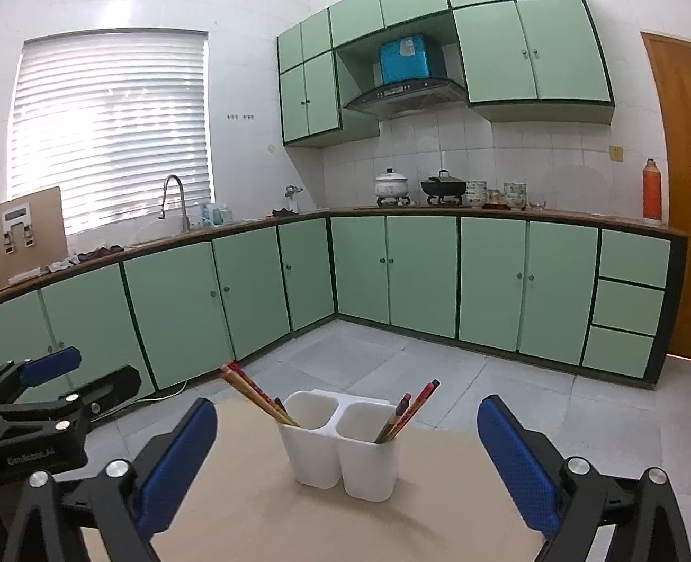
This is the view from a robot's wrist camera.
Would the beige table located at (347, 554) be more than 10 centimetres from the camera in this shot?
Yes.
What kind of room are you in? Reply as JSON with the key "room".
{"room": "kitchen"}
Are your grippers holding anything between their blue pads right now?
No, neither gripper is holding anything.
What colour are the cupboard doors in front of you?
The cupboard doors are light green.
